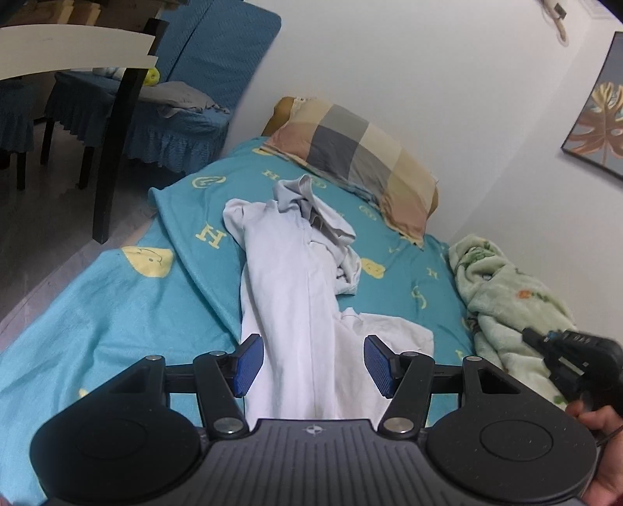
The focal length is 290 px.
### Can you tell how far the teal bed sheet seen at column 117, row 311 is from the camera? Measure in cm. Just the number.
24.4

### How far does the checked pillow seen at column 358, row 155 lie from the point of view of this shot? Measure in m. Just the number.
1.016

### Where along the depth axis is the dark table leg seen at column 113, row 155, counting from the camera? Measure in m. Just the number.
0.602

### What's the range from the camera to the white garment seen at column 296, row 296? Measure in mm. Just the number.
323

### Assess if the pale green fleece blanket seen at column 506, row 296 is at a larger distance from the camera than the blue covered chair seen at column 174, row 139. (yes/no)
No

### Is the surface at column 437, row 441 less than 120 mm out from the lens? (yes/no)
Yes

